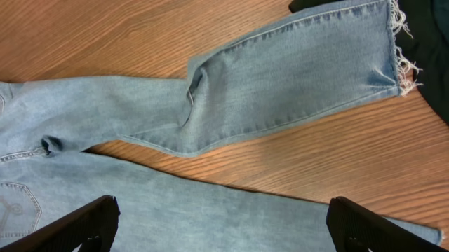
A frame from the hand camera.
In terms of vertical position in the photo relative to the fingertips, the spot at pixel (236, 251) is further down.
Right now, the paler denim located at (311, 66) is 11 in from the gripper tips.
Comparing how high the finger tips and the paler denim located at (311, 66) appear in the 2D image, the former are lower.
